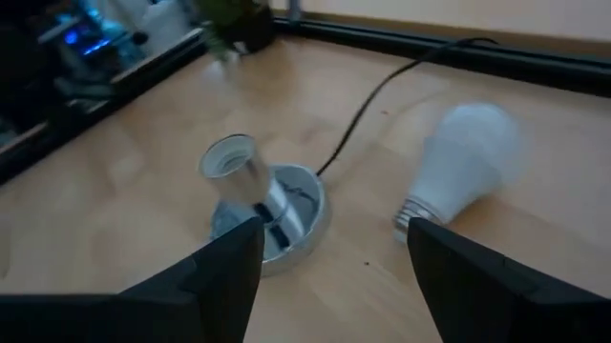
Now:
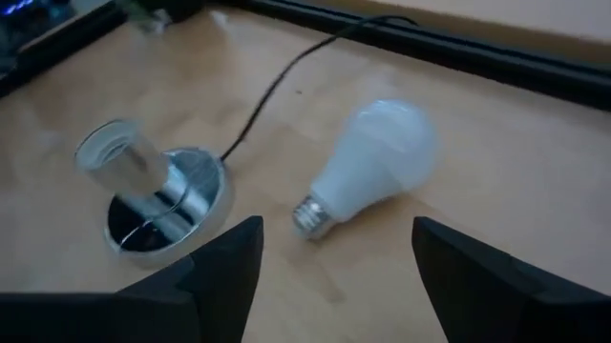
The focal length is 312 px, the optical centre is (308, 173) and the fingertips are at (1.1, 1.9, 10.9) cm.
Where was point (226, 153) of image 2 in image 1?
[322, 169]
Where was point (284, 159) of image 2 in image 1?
[378, 174]
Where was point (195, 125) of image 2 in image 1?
[281, 144]
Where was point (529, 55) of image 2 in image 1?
out of view
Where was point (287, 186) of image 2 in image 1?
[382, 198]
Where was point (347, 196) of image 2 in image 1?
[449, 196]
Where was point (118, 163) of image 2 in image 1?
[237, 172]
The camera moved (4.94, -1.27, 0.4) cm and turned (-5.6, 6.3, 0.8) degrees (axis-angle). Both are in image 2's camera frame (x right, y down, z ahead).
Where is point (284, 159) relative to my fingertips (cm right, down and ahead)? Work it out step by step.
Same point in image 1: (378, 174)
Lens distortion: small
Corrected for the turn = (378, 174) rotated by (5.6, -6.3, -0.8) degrees = (343, 143)
Parallax in x = 343 - 284 = 59 px
Pixels from centre = 343 - 308 = 35 px
Depth = (focal length * move right - pixels from centre * move ahead) / parallax = (312 * 4.94 - 35 * 0.4) / 59 = (1541.28 - 14) / 59 = 1527.28 / 59 = 25.9 cm
Right of the camera = (x - centre x) * depth / focal length = (284 - 308) * 25.9 / 312 = -2.0 cm
Down from the camera = (y - centre y) * depth / focal length = (159 - 173) * 25.9 / 312 = -1.2 cm
Offset = (right, down, depth) - fingertips = (-2.0, -1.2, 25.9) - (1.1, 1.9, 10.9) = (-3.1, -3.1, 15.0) cm
Between the fingers? no
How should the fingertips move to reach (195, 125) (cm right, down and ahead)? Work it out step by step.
Same point in image 1: (281, 144)
Lens distortion: small
Corrected for the turn = (281, 144) rotated by (5.6, -6.3, -0.8) degrees = (245, 113)
Parallax in x = 245 - 195 = 50 px
Pixels from centre = 245 - 308 = -63 px
Depth = (focal length * move right - pixels from centre * move ahead) / parallax = (312 * 4.94 - (-63) * 0.4) / 50 = (1541.28 - (-25.2)) / 50 = 1566.48 / 50 = 31.3 cm
Right of the camera = (x - centre x) * depth / focal length = (195 - 308) * 31.3 / 312 = -11.3 cm
Down from the camera = (y - centre y) * depth / focal length = (125 - 173) * 31.3 / 312 = -4.8 cm
Offset = (right, down, depth) - fingertips = (-11.3, -4.8, 31.3) - (1.1, 1.9, 10.9) = (-12.4, -6.7, 20.4) cm
Between the fingers? no
